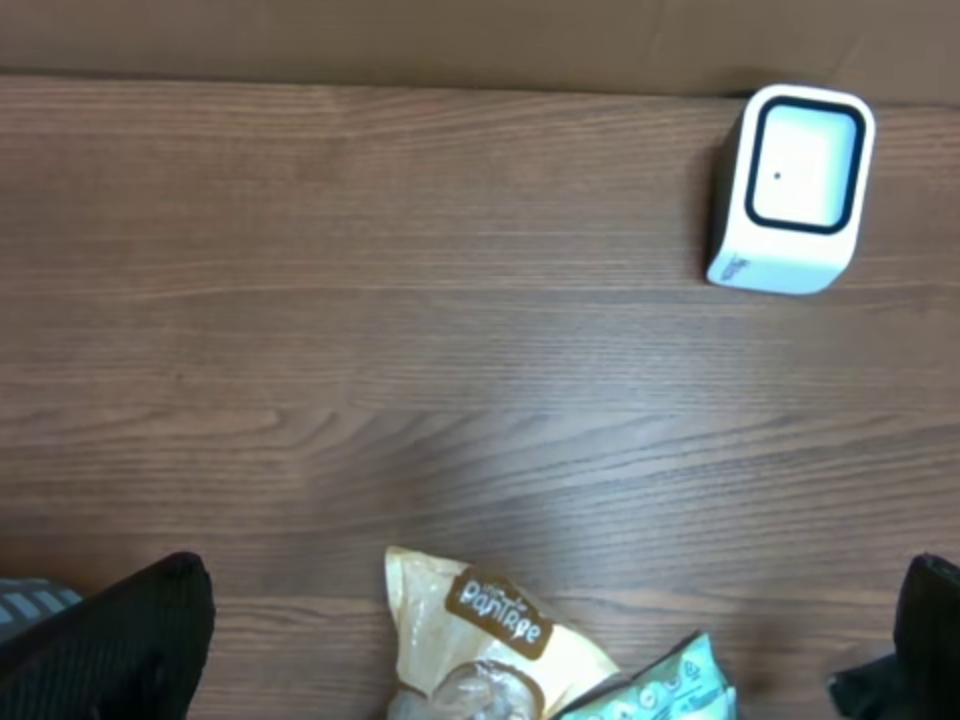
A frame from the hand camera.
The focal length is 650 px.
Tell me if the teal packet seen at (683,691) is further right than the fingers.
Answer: yes
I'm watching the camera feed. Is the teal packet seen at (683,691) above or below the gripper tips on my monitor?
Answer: below
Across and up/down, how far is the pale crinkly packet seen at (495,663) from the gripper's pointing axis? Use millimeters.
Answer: 30 millimeters to the left, 254 millimeters down
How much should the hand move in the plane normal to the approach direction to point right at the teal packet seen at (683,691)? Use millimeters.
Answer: 86 millimeters to the right, 290 millimeters down
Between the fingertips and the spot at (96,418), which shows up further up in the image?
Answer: the spot at (96,418)
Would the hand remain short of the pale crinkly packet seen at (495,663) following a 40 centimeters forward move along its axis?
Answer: no
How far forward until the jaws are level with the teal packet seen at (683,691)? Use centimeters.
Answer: approximately 20.2 centimeters
